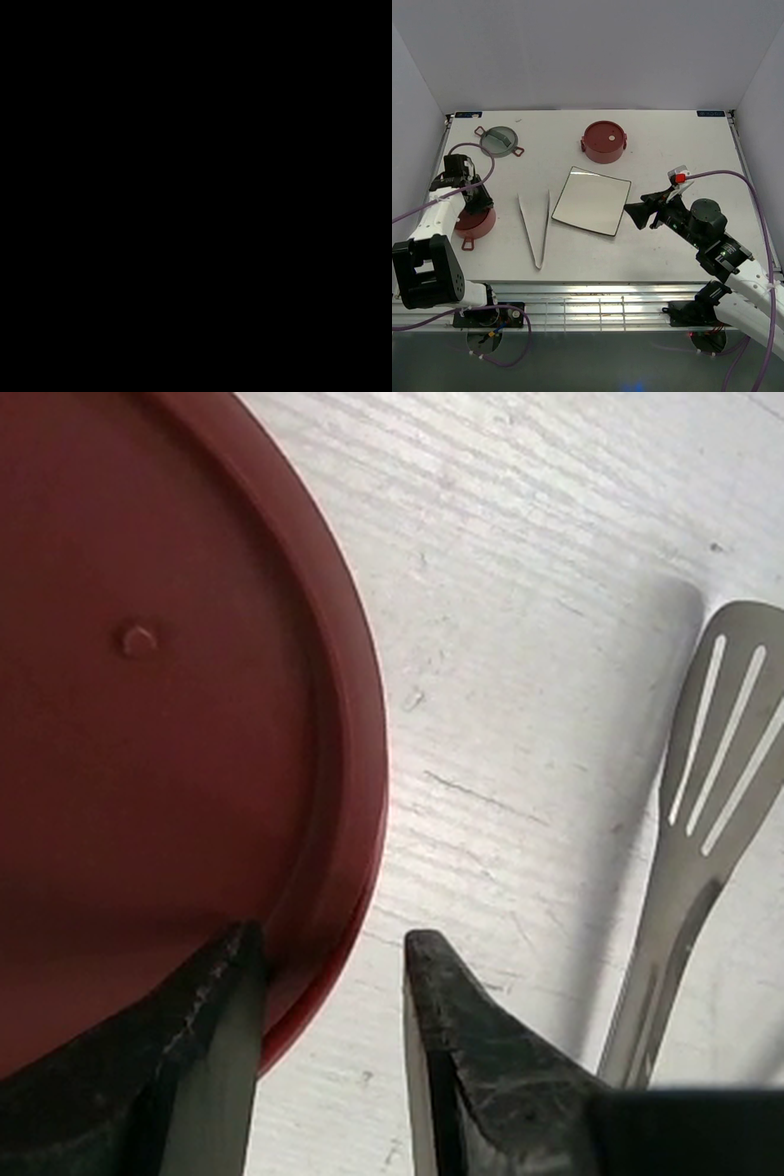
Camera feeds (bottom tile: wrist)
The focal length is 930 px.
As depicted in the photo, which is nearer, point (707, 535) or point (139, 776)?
point (139, 776)

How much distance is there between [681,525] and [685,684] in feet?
0.120

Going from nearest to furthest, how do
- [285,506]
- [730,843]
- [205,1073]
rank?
[205,1073] < [285,506] < [730,843]

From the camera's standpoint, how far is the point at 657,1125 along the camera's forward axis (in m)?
0.033

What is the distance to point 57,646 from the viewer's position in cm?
12.5

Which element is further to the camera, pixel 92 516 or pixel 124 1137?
pixel 92 516

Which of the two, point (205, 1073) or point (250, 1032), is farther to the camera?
point (250, 1032)

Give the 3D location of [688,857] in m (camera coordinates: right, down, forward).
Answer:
(0.068, 0.017, 0.214)

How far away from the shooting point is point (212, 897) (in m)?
0.147

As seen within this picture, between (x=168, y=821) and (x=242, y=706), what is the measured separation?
22 mm

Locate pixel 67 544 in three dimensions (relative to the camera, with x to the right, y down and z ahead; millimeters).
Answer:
(-41, -30, 119)

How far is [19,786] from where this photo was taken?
13.3 centimetres

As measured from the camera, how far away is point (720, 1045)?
0.270 m

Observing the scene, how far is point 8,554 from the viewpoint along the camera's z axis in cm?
11.9

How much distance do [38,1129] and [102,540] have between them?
0.078 m

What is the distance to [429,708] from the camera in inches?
8.38

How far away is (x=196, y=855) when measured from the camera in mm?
143

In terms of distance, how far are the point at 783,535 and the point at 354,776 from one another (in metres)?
0.136

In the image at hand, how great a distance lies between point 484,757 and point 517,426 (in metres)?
0.072

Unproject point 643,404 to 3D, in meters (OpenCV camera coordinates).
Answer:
(0.052, -0.079, 0.199)

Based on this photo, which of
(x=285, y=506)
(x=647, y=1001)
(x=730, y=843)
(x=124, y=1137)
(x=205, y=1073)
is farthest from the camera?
(x=647, y=1001)

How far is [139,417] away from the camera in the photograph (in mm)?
113
